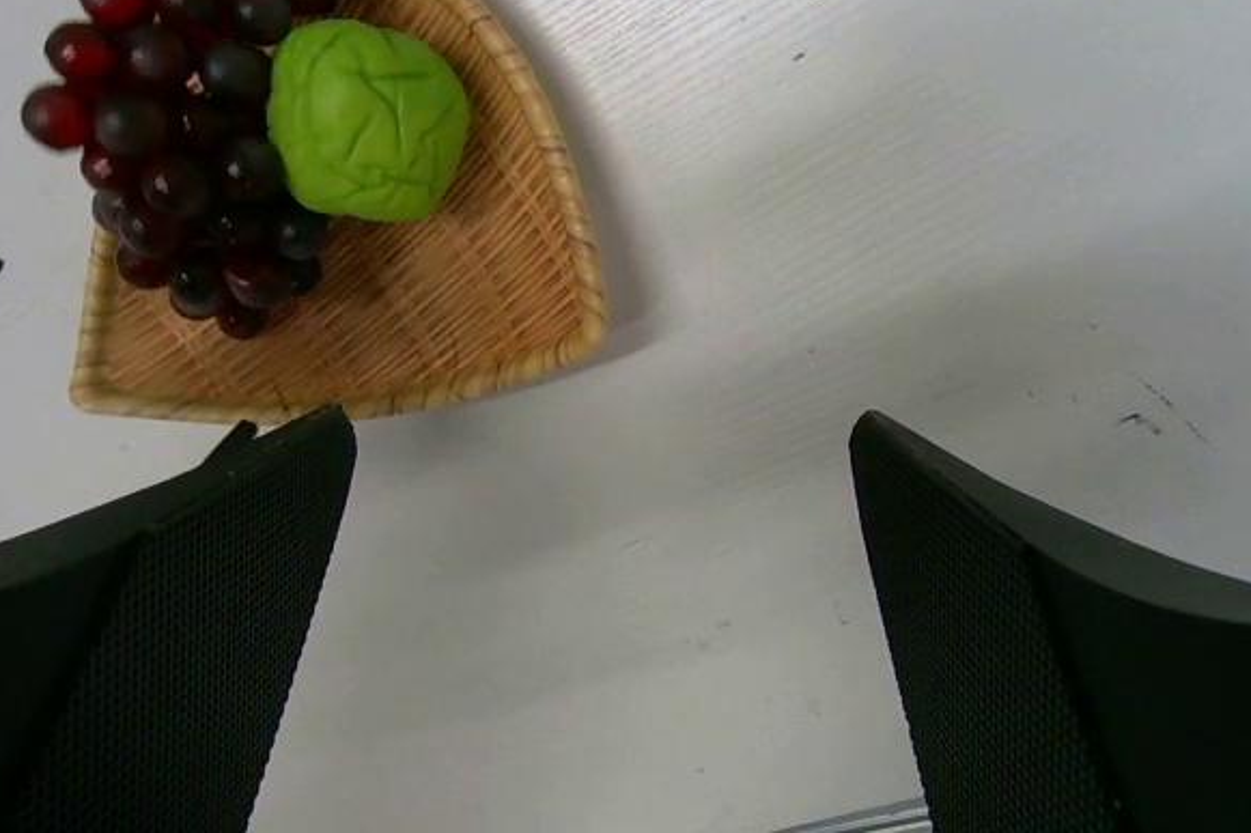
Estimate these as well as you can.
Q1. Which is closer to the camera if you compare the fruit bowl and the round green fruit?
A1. the round green fruit

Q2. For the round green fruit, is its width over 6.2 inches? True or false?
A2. false

